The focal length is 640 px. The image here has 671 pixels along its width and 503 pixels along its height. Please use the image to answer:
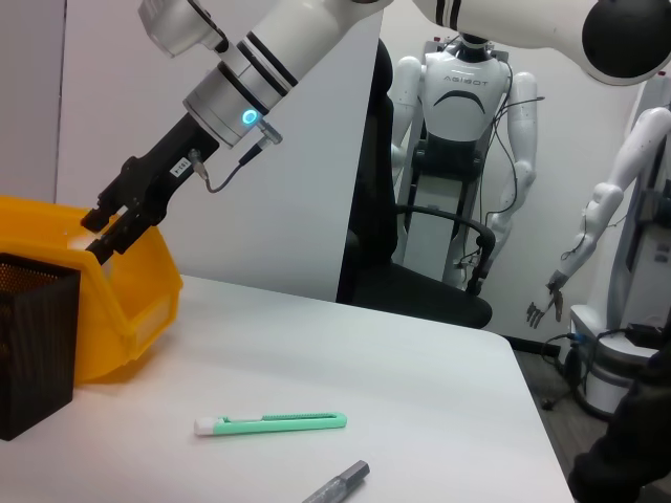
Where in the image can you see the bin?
(125, 305)

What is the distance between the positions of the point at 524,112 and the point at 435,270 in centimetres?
75.3

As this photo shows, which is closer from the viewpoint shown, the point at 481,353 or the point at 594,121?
the point at 481,353

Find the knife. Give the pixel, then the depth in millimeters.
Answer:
(271,421), 507 millimeters

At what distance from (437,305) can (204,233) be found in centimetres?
107.5

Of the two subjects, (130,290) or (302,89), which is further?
(302,89)

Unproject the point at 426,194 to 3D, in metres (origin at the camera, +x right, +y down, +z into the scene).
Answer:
(0.403, -0.247, 2.638)

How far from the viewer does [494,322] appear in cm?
291.9

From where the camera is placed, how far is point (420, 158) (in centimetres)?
250.2

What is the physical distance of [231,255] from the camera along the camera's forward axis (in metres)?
0.89

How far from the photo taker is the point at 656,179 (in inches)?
100.99

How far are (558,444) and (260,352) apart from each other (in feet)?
6.07

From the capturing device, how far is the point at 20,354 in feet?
1.44

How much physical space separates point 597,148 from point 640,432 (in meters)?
1.55

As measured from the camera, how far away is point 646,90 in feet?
8.42

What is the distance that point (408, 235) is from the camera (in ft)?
8.82

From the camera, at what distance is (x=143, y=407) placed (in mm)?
517

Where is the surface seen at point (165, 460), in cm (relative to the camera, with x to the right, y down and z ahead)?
(-11.5, 14.5, 45.1)

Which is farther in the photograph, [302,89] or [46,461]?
[302,89]
